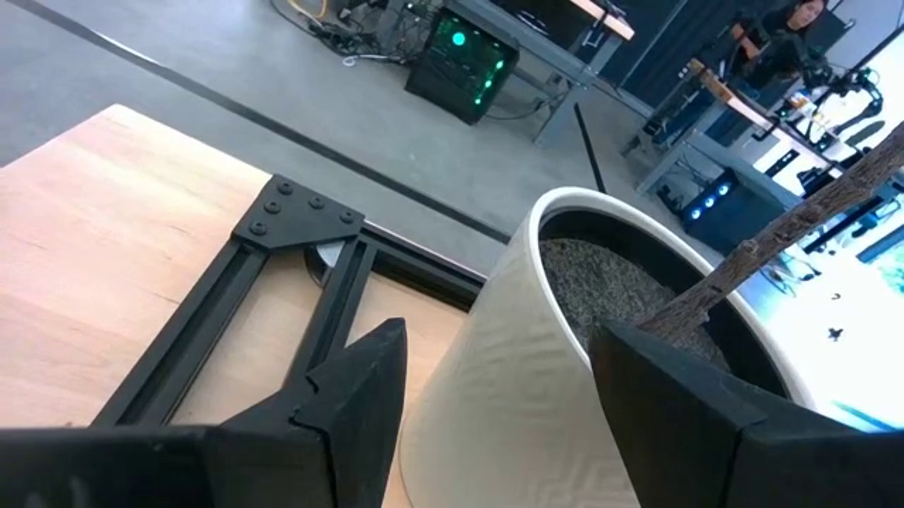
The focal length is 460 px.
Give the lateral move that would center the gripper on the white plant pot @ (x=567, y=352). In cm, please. Right 1.9 centimeters
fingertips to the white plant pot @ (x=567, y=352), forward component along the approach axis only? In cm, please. Approx. 0.9 centimeters
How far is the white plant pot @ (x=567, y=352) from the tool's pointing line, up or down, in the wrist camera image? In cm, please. Down 0.9 centimeters
